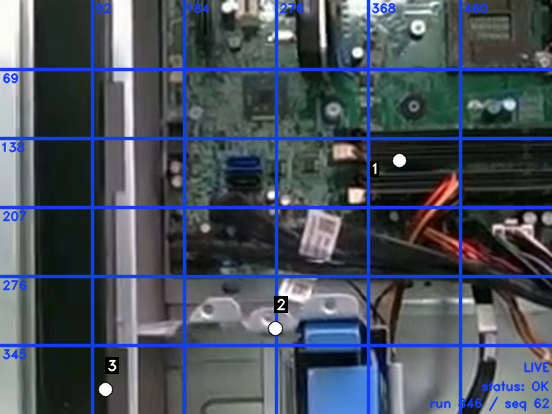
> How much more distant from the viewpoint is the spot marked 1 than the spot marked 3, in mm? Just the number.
150
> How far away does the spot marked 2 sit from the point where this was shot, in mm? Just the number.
229
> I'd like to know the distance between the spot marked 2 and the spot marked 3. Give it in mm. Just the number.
51
